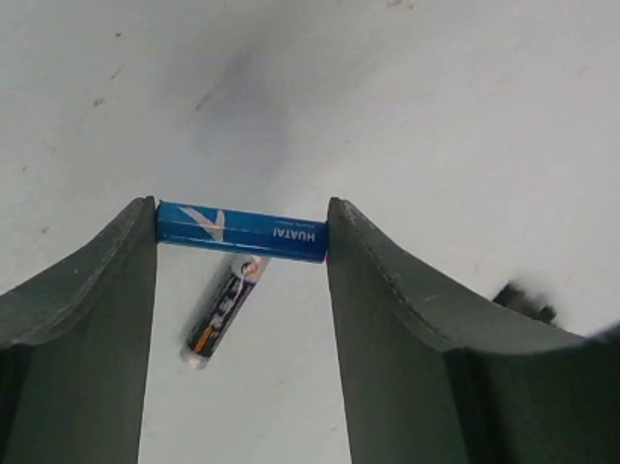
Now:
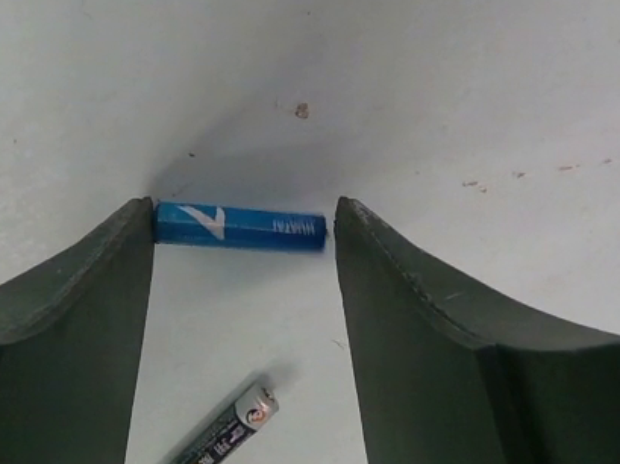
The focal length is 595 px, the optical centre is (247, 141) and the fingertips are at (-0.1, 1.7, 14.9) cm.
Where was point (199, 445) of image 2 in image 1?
[208, 310]
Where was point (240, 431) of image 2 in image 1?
[239, 285]
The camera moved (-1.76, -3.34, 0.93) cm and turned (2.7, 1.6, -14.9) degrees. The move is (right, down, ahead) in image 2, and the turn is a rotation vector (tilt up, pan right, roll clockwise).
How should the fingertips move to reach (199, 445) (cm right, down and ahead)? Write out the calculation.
In image 1: (208, 310)
Lens distortion: small
Without the rotation = (208, 310) rotated by (-2.7, -1.6, 14.9) degrees = (144, 323)
Parallax in y = 323 − 445 = -122 px
Pixels from centre = 323 − 141 = 182 px
Depth = (focal length × move down − pixels from centre × move ahead) / parallax = (595 × (-3.34) − 182 × 0.93) / (-122) = (-1987.3 − 169.26) / (-122) = -2156.56 / (-122) = 17.7 cm
Right of the camera = (x − centre x) × depth / focal length = (199 − 247) × 17.7 / 595 = -1.4 cm
Down from the camera = (y − centre y) × depth / focal length = (445 − 141) × 17.7 / 595 = 9.0 cm
Offset = (right, down, depth) − fingertips = (-1.4, 9.0, 17.7) − (-0.1, 1.7, 14.9) = (-1.3, 7.3, 2.8) cm
Between the fingers? no
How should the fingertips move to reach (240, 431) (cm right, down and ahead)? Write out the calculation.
In image 1: (239, 285)
Lens distortion: small
Without the rotation = (239, 285) rotated by (-2.7, -1.6, 14.9) degrees = (181, 306)
Parallax in y = 306 − 431 = -125 px
Pixels from centre = 306 − 141 = 165 px
Depth = (focal length × move down − pixels from centre × move ahead) / parallax = (595 × (-3.34) − 165 × 0.93) / (-125) = (-1987.3 − 153.45) / (-125) = -2140.75 / (-125) = 17.1 cm
Right of the camera = (x − centre x) × depth / focal length = (240 − 247) × 17.1 / 595 = -0.2 cm
Down from the camera = (y − centre y) × depth / focal length = (431 − 141) × 17.1 / 595 = 8.3 cm
Offset = (right, down, depth) − fingertips = (-0.2, 8.3, 17.1) − (-0.1, 1.7, 14.9) = (-0.1, 6.6, 2.2) cm
Between the fingers? no
